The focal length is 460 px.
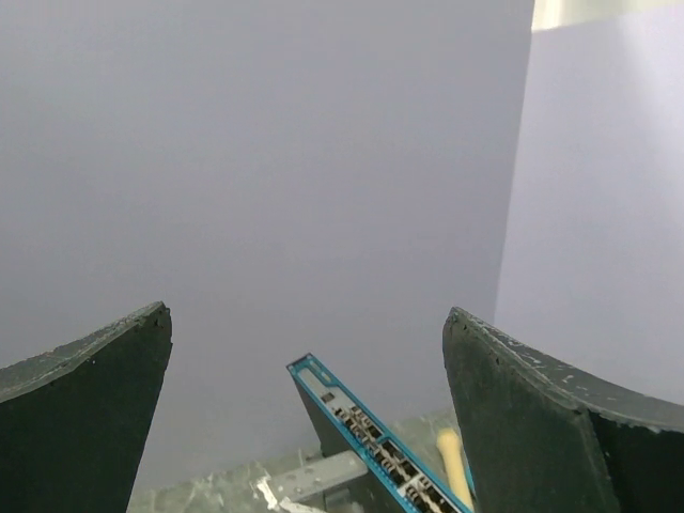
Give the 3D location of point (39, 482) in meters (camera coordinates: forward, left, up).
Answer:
(0.078, 0.053, -0.040)

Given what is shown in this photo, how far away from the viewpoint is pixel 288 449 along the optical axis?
918 mm

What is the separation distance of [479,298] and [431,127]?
42.2cm

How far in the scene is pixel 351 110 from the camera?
2.743ft

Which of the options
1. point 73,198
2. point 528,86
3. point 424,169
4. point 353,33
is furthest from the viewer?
point 528,86

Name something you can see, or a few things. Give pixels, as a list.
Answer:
- yellow microphone [454, 460]

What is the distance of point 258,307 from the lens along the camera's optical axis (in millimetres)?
831

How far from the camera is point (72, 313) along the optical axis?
68.2 centimetres

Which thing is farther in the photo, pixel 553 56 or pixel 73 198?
pixel 553 56

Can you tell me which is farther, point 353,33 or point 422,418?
point 422,418

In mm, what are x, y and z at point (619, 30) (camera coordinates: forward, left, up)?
(842, -499, 407)

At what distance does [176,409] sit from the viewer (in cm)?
79.1

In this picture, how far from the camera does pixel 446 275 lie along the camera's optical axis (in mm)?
1035

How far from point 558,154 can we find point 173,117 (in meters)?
0.75

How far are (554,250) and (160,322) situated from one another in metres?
0.99

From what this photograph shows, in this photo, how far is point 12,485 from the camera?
0.235 ft

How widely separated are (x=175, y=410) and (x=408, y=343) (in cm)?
50.1

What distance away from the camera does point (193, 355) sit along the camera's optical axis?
0.79 m
